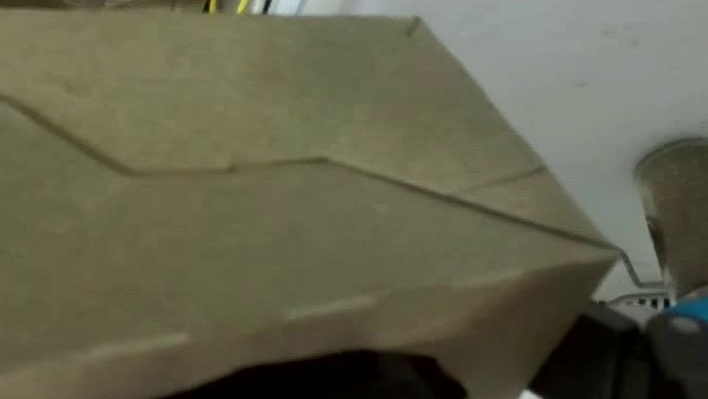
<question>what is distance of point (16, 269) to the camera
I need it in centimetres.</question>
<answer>I'd estimate 9.9 centimeters.</answer>
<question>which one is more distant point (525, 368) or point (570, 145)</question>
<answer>That would be point (570, 145).</answer>
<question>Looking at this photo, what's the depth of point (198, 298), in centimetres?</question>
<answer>Depth: 10.2 centimeters.</answer>
